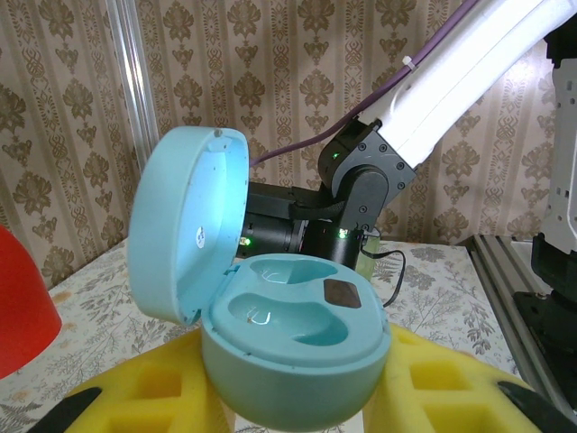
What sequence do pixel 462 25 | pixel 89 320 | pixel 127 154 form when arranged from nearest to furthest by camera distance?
pixel 462 25 < pixel 89 320 < pixel 127 154

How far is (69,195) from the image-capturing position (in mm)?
642

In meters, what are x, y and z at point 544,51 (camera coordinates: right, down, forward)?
(0.423, -0.275, 0.580)

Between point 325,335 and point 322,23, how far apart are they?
0.687m

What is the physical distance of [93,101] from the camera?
67.8 centimetres

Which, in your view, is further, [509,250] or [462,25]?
[509,250]

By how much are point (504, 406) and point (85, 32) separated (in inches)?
32.12

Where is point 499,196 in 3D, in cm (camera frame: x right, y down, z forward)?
(40.7, -4.1, 68.4)

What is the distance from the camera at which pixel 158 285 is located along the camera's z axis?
75 mm

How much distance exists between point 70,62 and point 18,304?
0.576 meters

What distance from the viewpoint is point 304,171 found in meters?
0.765

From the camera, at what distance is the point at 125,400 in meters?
0.063

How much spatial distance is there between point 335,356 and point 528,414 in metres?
0.032

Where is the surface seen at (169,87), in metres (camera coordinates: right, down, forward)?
(-0.266, -0.282, 0.764)

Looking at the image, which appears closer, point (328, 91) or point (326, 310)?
point (326, 310)

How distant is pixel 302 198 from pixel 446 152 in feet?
1.548

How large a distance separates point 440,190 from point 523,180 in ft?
0.488

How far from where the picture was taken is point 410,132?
28.6cm

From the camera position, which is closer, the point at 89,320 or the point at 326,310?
the point at 326,310

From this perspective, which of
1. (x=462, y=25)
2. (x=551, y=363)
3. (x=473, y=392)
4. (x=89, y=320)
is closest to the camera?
(x=473, y=392)

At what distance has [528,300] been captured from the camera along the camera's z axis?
504 mm

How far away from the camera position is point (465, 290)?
55.2 cm

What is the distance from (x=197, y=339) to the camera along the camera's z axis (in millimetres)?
85
